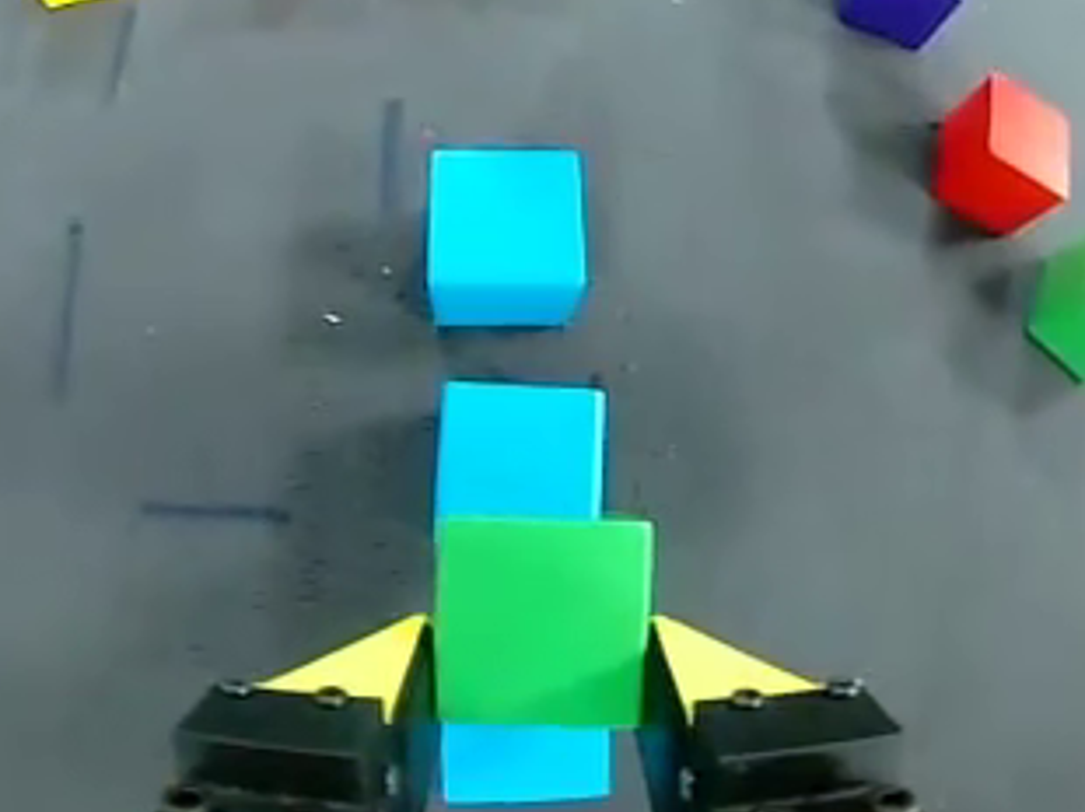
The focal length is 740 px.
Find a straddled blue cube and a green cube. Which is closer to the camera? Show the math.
Straddled blue cube: at (509, 253), depth ≈ 14.0 cm
Green cube: at (540, 596), depth ≈ 9.0 cm
Compare the depths: 9.0 < 14.0
Closer: green cube
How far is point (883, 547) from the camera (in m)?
0.163
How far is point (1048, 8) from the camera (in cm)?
21.9
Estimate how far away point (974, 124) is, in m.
0.171
